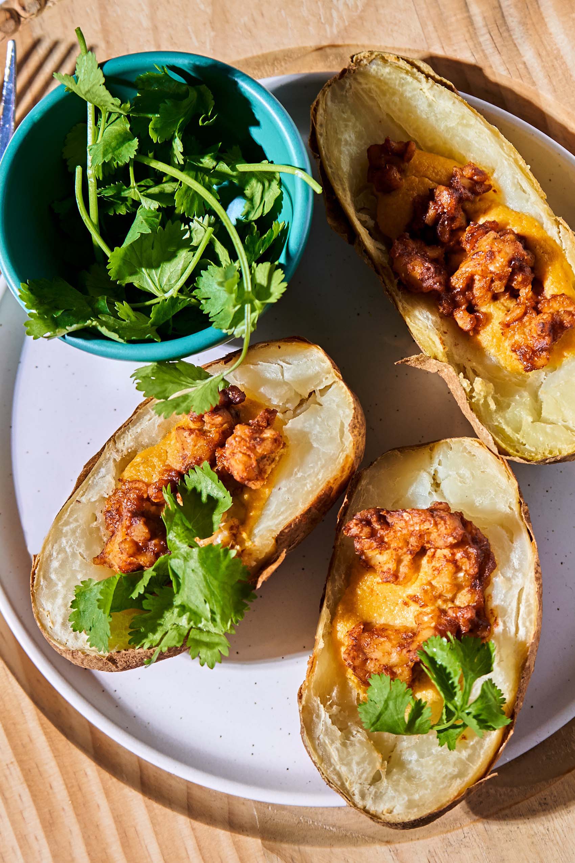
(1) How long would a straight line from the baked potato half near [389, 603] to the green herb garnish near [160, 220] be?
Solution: Approximately 140 mm.
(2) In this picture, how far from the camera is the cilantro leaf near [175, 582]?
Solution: The camera is 260 mm from the cilantro leaf near [175, 582].
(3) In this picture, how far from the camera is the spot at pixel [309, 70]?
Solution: It's about 313 mm away.
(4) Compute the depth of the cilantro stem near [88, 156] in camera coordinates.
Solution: 268 mm or so.
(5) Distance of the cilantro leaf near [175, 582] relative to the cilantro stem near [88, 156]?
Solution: I'd say 132 mm.
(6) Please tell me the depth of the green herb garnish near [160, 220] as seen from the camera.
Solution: Depth: 277 mm.
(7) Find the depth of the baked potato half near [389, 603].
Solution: Approximately 272 mm.
